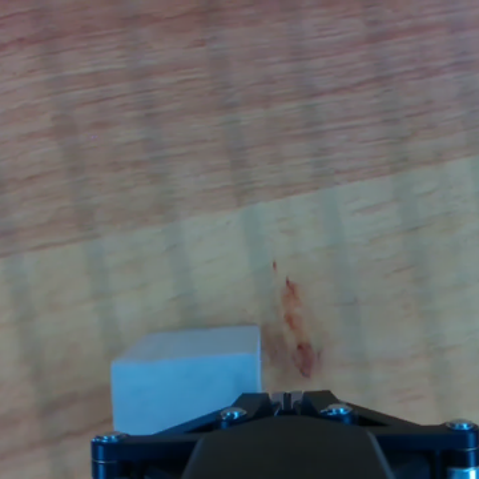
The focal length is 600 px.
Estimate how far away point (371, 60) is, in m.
0.305
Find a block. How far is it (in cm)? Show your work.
Pixel: (185, 371)
Endpoints: (112, 387), (259, 373)
Size in pixels = sqrt((259 - 112)**2 + (387 - 373)**2) = 148 px
Physical size ~ 6.0 cm
Distance from the camera = focal length * physical size / size in pixels = 600 * 6.0 / 148 = 24.3 cm
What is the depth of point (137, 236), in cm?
30.4
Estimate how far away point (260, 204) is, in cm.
30.6
